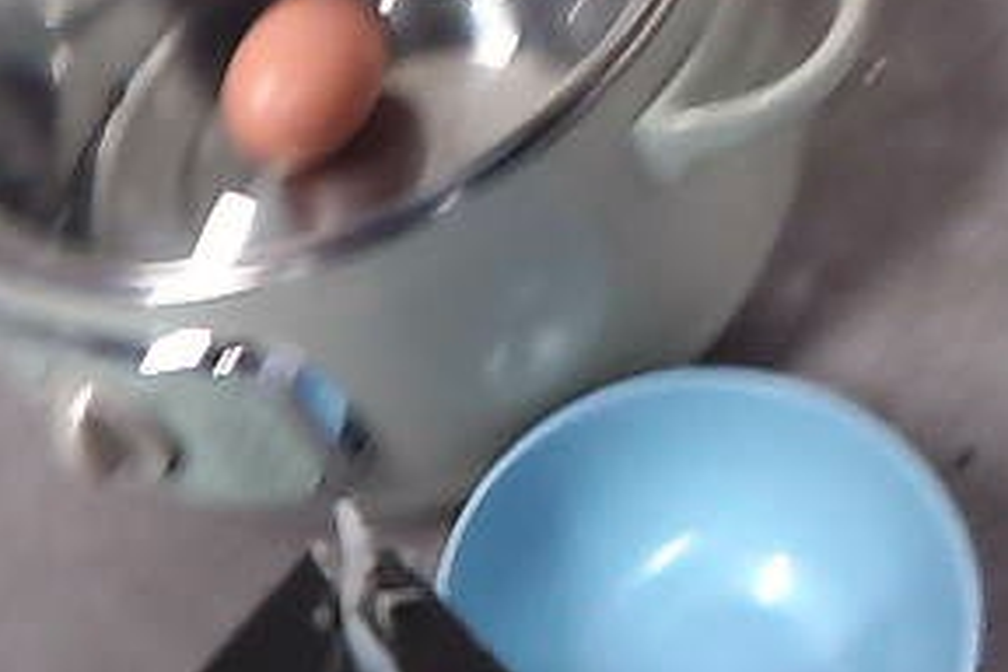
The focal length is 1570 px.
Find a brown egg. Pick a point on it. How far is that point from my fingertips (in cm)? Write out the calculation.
Where the fingertips would meet: at (352, 587), depth ≈ 13.4 cm
Brown egg: at (306, 68), depth ≈ 45.0 cm
Forward = object depth − fingertip depth = 45.0 − 13.4 = 31.6 cm
Right of the fingertips ≈ -1.3 cm
Down from the fingertips ≈ -8.7 cm
Total distance = √(forward² + right² + down²) = √(31.6² + (-1.3)² + (-8.7)²) = 32.8 cm
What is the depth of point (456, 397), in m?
0.382
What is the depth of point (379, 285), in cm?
34.8
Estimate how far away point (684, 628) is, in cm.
39.5
